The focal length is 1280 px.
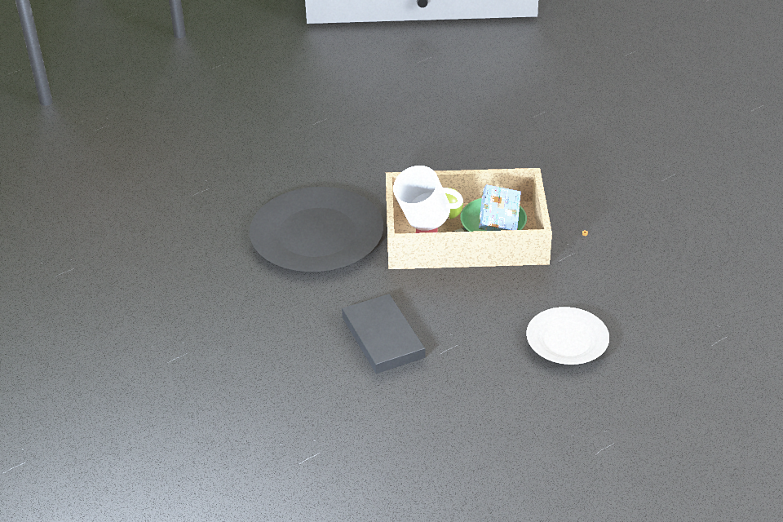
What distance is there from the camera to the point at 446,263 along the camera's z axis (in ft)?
7.821

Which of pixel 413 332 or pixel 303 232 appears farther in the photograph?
pixel 303 232

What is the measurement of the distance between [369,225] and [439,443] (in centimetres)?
55.6

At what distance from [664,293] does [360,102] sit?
0.847 metres

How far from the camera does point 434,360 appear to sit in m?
2.206

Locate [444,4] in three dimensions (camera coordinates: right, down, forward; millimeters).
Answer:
(124, -605, 3029)

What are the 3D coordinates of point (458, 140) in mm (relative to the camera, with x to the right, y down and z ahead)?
(141, -253, 2696)

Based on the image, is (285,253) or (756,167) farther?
(756,167)

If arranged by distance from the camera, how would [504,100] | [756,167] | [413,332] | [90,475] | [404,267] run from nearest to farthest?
1. [90,475]
2. [413,332]
3. [404,267]
4. [756,167]
5. [504,100]

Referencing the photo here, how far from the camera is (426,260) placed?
2.378 m

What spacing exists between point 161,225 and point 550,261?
0.757m

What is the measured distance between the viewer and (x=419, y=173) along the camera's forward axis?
2.378 meters

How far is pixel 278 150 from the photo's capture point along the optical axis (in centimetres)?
268.2

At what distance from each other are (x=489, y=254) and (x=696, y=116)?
67.1cm

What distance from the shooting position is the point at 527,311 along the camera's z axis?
229.4cm

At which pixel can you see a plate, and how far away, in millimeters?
(568,335), 2240 millimeters

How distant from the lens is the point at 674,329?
2252 mm

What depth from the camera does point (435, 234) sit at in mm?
2346
